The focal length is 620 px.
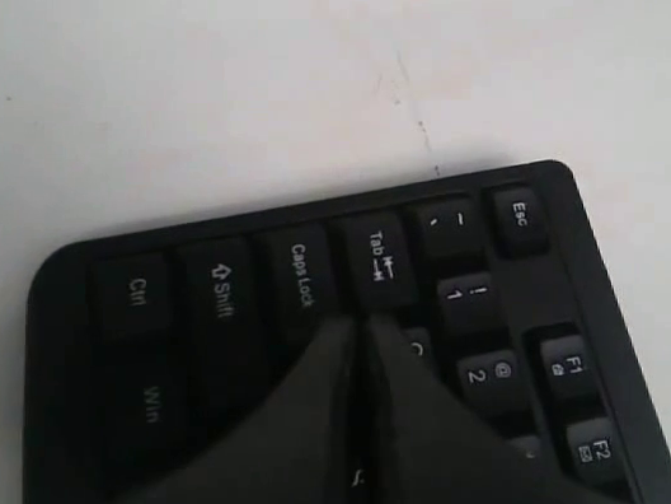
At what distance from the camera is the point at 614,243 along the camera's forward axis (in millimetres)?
184

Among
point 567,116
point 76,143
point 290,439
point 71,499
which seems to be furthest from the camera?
point 567,116

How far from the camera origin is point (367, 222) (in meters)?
0.155

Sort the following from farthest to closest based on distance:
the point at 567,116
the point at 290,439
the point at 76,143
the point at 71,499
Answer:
1. the point at 567,116
2. the point at 76,143
3. the point at 71,499
4. the point at 290,439

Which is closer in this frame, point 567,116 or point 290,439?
point 290,439

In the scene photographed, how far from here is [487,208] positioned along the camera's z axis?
160mm

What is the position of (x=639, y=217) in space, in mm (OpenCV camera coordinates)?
(91, -11, 187)

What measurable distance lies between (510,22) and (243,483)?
181 mm

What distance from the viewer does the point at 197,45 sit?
186mm

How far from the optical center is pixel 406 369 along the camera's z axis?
9.3cm

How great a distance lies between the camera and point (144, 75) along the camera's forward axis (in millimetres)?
181

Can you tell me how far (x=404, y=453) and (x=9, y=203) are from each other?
0.455 ft

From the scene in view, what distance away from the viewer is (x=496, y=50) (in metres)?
0.197

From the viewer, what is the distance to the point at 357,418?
0.343ft

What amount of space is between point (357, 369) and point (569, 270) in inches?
3.21

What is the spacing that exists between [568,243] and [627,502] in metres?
0.060

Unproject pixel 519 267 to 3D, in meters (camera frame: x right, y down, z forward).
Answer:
(0.046, 0.004, 0.157)

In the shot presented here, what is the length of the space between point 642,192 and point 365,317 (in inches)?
4.00

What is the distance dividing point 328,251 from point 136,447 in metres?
0.060

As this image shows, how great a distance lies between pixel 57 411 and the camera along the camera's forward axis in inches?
5.56

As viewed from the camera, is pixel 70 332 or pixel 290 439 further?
pixel 70 332

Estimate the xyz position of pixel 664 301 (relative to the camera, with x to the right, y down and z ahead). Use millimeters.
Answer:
(95, 14, 181)

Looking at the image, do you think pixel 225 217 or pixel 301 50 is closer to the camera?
pixel 225 217
